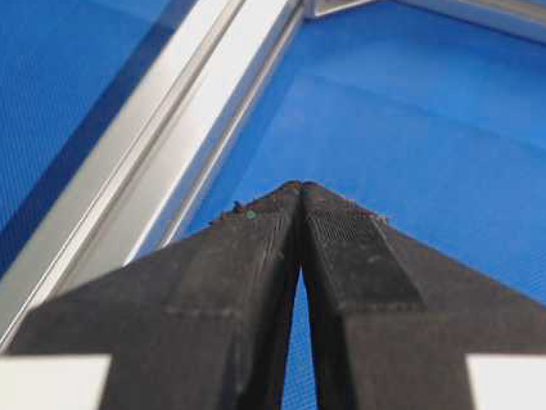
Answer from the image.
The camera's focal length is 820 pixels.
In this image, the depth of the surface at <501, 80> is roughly 30 centimeters.
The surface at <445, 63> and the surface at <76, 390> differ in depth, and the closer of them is the surface at <76, 390>.
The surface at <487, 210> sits 27 centimeters from the camera.
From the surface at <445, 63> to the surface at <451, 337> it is 24 centimeters.
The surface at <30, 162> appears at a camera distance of 27 centimeters.
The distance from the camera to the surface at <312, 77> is 30 centimeters.
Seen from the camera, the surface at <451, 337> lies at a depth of 7 centimeters.
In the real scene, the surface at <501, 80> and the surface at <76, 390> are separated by 26 centimeters, point to point.
